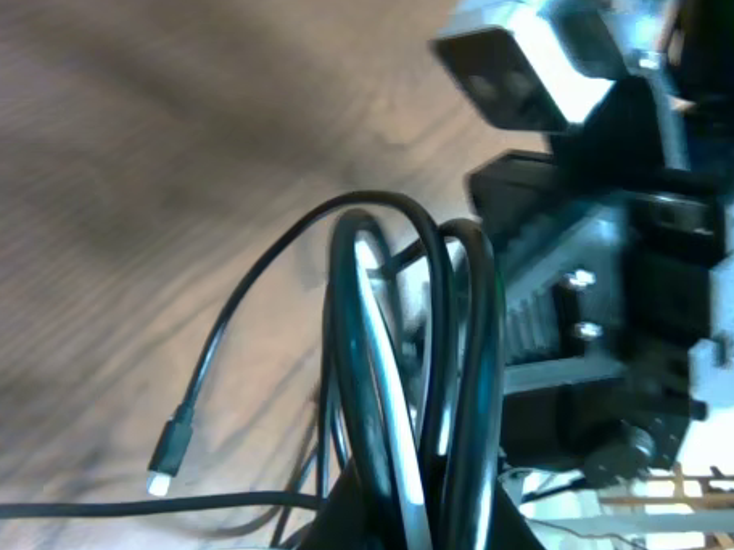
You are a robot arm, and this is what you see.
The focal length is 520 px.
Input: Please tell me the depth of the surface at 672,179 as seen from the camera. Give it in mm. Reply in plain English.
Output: In this image, the depth of the surface at 672,179 is roughly 155 millimeters.
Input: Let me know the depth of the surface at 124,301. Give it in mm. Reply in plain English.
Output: In this image, the depth of the surface at 124,301 is roughly 272 millimeters.
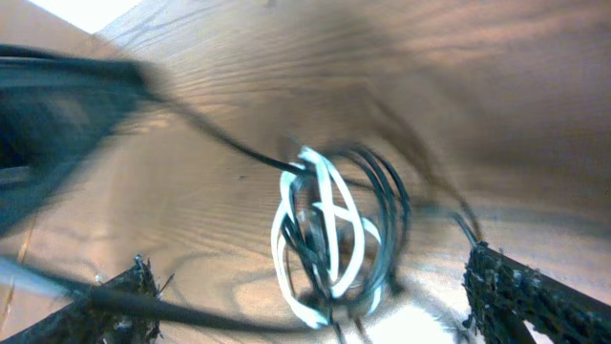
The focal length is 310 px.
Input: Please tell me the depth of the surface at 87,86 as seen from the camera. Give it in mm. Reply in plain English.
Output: In this image, the depth of the surface at 87,86 is roughly 113 millimeters.
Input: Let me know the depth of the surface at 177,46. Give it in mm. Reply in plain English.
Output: In this image, the depth of the surface at 177,46 is roughly 544 millimeters.
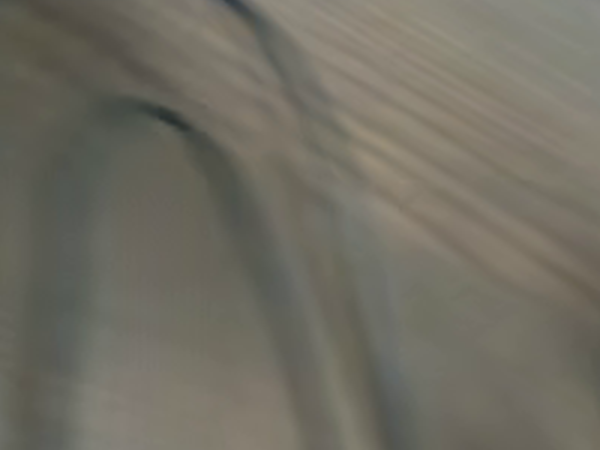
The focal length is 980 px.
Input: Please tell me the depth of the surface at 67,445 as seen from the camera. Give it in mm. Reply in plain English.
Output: In this image, the depth of the surface at 67,445 is roughly 336 millimeters.
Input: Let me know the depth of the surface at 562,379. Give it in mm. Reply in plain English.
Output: In this image, the depth of the surface at 562,379 is roughly 453 millimeters.
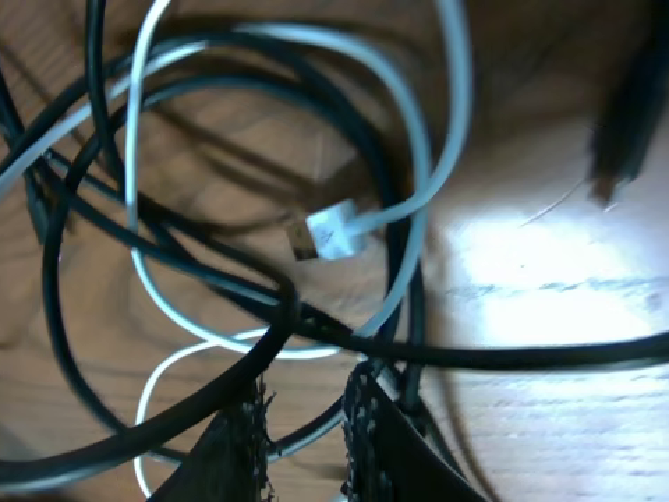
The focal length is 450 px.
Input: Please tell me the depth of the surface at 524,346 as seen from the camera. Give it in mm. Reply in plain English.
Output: In this image, the depth of the surface at 524,346 is roughly 132 millimeters.
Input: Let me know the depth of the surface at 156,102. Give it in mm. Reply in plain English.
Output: In this image, the depth of the surface at 156,102 is roughly 135 millimeters.
